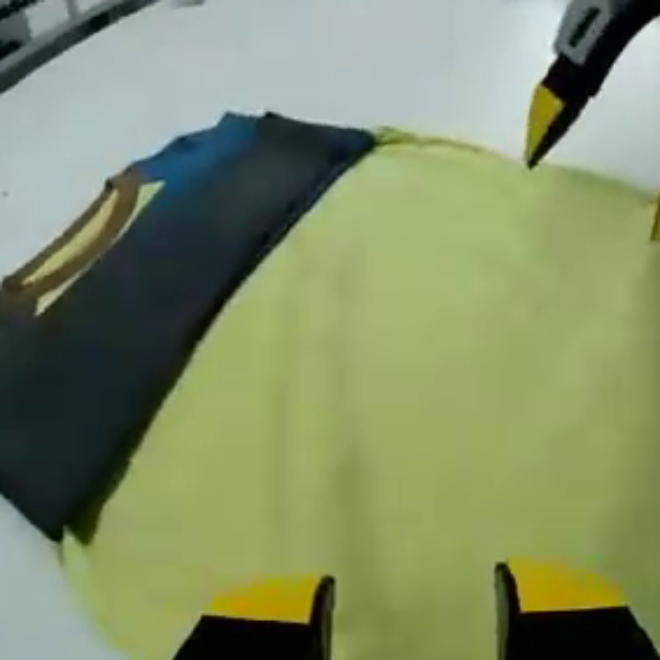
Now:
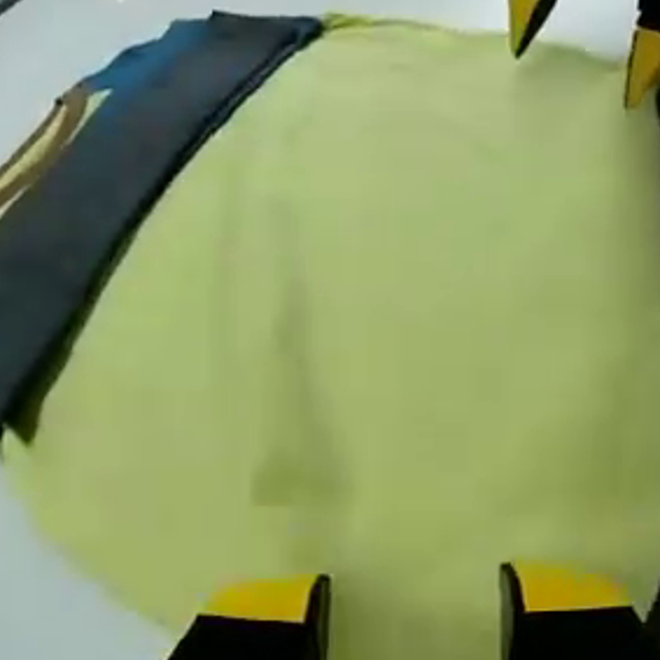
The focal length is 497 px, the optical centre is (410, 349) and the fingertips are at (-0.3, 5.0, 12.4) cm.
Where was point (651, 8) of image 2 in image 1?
out of view
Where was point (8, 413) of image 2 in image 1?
[68, 516]
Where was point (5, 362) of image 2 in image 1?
[62, 462]
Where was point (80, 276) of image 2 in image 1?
[139, 384]
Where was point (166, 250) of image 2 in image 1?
[226, 372]
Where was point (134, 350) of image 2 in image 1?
[195, 470]
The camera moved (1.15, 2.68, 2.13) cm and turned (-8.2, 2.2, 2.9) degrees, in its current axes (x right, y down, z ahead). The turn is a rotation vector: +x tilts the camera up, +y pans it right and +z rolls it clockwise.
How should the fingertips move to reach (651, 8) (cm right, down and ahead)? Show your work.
Match in image 1: out of view, so can't triangulate
Depth ≈ 18.5 cm
Right of the camera ≈ 12.2 cm
Down from the camera ≈ -17.3 cm
From the fingertips = (right, down, depth) - fingertips = (12.2, -17.3, 18.5) - (-0.3, 5.0, 12.4) = (12.5, -22.3, 6.1) cm
Between the fingers? no
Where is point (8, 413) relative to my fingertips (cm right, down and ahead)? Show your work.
Match in image 1: (68, 516)
Lens distortion: too large to triangulate
Depth ≈ 15.5 cm
Right of the camera ≈ -16.8 cm
Down from the camera ≈ 2.7 cm
From the fingertips = (right, down, depth) - fingertips = (-16.8, 2.7, 15.5) - (-0.3, 5.0, 12.4) = (-16.5, -2.3, 3.1) cm
Between the fingers? no
